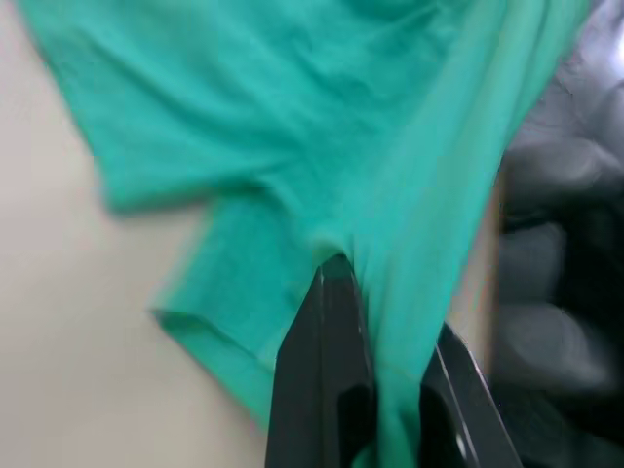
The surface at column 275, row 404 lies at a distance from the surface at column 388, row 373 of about 2 centimetres.
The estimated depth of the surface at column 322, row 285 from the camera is 7 centimetres.
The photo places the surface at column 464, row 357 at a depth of 6 centimetres.
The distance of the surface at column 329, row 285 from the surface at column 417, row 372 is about 2 centimetres.
